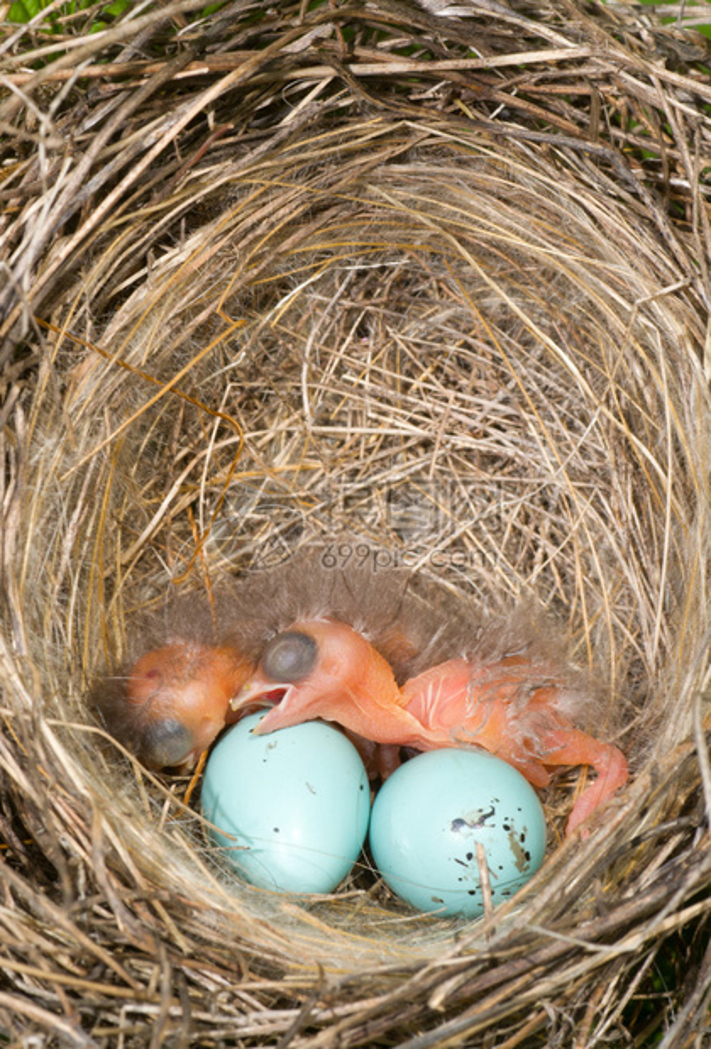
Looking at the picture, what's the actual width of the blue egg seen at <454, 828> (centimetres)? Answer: Approx. 1.6 cm.
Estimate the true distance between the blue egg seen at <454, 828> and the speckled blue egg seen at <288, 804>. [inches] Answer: Approx. 0.6 in.
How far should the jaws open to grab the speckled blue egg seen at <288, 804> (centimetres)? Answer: Approx. 1.6 cm.
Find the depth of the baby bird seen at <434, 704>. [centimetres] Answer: Approx. 13.8 cm.
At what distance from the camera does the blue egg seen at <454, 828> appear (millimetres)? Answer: Approx. 125 mm.
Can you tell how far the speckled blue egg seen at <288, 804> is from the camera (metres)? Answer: Approx. 0.127 m.
